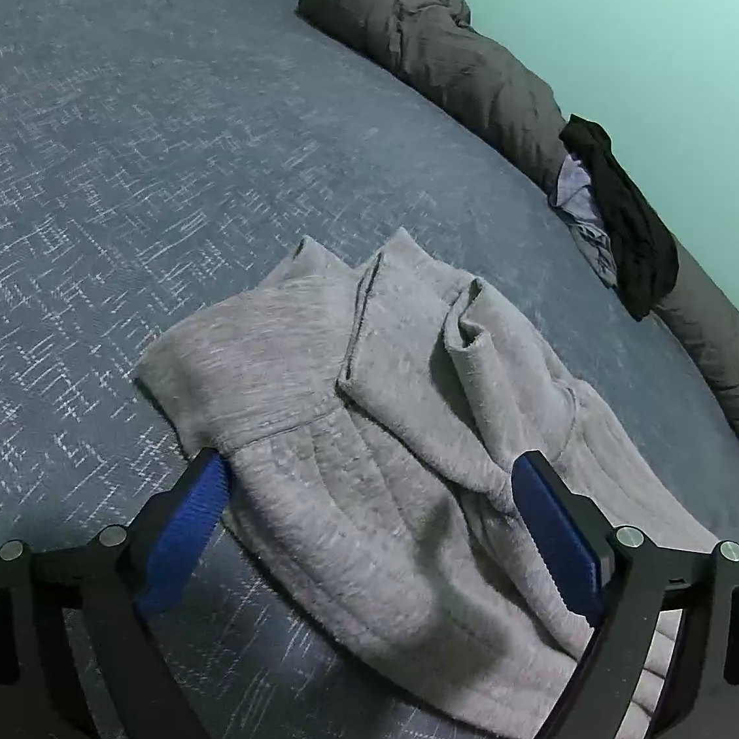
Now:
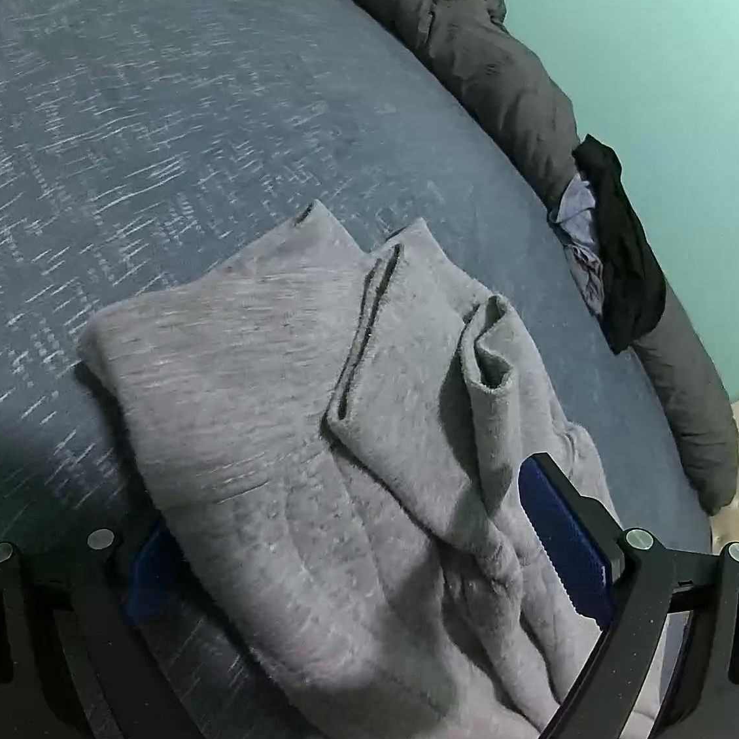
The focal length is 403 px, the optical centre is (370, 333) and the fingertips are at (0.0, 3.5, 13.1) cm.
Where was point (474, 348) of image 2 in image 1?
[458, 322]
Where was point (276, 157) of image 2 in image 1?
[281, 197]
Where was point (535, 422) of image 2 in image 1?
[527, 378]
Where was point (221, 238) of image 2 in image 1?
[246, 269]
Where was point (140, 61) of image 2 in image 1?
[149, 136]
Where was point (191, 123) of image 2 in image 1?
[204, 182]
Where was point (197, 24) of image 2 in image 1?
[189, 92]
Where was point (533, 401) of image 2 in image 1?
[524, 360]
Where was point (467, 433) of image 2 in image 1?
[459, 390]
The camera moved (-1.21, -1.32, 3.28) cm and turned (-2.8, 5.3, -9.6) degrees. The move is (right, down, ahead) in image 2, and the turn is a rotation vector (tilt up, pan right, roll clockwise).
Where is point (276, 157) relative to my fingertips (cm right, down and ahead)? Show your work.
Match in image 1: (281, 197)
Lens distortion: too large to triangulate
Depth by eye ≈ 18.6 cm
Right of the camera ≈ -4.7 cm
Down from the camera ≈ -8.9 cm
From the fingertips = (right, down, depth) - fingertips = (-4.7, -8.9, 18.6) - (0.0, 3.5, 13.1) = (-4.7, -12.4, 5.5) cm
Between the fingers? no
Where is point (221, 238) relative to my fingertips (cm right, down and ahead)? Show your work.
Match in image 1: (246, 269)
Lens distortion: too large to triangulate
Depth by eye ≈ 13.9 cm
Right of the camera ≈ -5.5 cm
Down from the camera ≈ -3.5 cm
From the fingertips = (right, down, depth) - fingertips = (-5.5, -3.5, 13.9) - (0.0, 3.5, 13.1) = (-5.5, -7.0, 0.8) cm
Between the fingers? no
